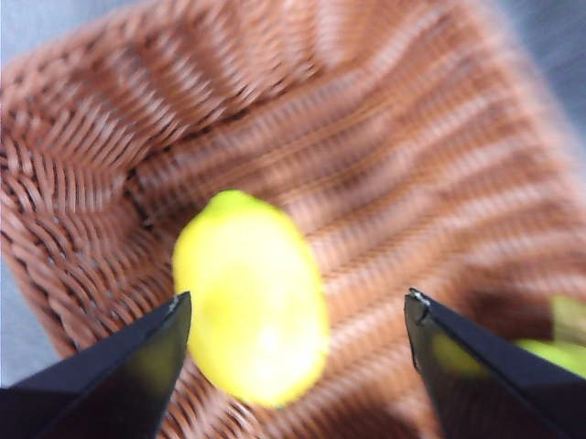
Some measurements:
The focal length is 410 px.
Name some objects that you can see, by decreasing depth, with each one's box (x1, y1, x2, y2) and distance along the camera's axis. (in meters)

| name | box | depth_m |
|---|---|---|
| brown wicker basket | [0, 0, 586, 438] | 0.215 |
| yellow lemon | [172, 190, 329, 407] | 0.147 |

